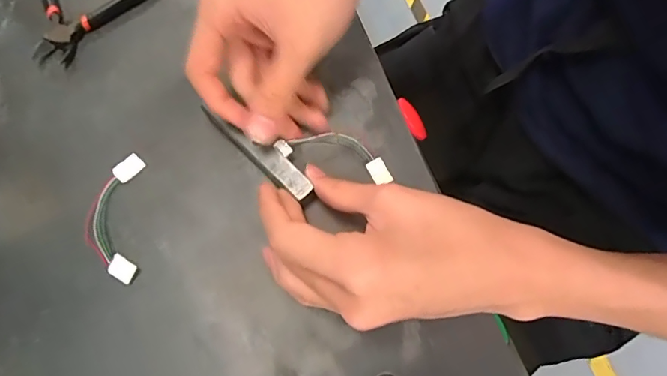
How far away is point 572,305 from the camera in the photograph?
25.1 centimetres

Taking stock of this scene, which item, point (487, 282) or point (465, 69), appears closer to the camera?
point (487, 282)

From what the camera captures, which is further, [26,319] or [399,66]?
[399,66]

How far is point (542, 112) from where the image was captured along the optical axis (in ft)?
1.445

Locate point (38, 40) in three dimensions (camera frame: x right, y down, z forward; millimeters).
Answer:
(-222, -111, 350)

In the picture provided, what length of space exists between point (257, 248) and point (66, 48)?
0.687 ft

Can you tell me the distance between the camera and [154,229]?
0.289m

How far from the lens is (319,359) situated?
261mm

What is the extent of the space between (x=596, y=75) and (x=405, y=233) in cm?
27.8

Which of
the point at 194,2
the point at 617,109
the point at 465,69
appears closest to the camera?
the point at 194,2

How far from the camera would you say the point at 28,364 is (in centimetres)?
26.3

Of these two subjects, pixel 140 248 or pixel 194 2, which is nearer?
pixel 140 248

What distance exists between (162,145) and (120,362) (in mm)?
136

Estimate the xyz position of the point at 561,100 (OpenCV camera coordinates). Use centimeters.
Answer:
(20.7, -7.9, 42.4)

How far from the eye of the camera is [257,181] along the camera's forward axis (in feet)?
0.993

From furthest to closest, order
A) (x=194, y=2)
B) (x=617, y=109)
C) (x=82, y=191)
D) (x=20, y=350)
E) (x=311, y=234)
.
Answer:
(x=617, y=109)
(x=194, y=2)
(x=82, y=191)
(x=20, y=350)
(x=311, y=234)

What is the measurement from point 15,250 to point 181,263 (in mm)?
103

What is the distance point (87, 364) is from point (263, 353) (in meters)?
0.100

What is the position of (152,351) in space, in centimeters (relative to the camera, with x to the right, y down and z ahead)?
(-10.3, 9.3, 26.4)

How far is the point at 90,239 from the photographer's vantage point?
28.6 cm

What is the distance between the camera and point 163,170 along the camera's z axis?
305mm

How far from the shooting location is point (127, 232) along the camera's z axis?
28.8 centimetres
